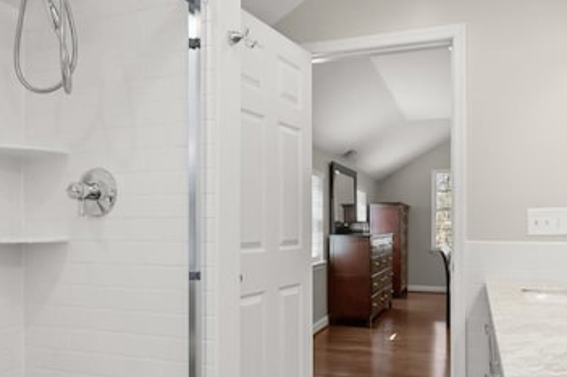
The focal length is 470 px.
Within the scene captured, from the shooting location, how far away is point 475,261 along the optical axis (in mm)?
2223

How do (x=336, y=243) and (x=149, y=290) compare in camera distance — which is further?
(x=336, y=243)

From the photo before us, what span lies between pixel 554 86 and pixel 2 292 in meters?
2.53

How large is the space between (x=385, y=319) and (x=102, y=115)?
469 centimetres

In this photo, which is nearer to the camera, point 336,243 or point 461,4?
point 461,4

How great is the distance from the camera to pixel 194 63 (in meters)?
1.58

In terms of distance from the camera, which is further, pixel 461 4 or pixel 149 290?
pixel 461 4

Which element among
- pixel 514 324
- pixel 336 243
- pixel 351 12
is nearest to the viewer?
pixel 514 324

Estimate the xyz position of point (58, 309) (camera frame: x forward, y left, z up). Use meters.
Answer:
(1.83, 0.86, -0.47)

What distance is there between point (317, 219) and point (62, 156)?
3.51 metres

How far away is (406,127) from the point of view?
6.46 meters

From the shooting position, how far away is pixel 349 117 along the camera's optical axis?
4.84m

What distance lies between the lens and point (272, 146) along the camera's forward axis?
2272 mm

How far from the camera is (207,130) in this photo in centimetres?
157

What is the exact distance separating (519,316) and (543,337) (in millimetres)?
274

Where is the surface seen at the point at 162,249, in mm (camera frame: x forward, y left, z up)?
(1648, 419, -218)

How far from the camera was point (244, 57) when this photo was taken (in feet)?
6.86

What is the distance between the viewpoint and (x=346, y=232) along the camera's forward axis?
538 centimetres

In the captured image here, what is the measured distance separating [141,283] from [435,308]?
5.58 m

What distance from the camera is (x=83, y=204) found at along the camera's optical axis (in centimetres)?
177

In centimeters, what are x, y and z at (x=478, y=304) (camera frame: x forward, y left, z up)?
(220, -95, -57)

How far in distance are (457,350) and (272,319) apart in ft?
3.03

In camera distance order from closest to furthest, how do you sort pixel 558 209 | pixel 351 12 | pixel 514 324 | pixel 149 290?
pixel 514 324, pixel 149 290, pixel 558 209, pixel 351 12
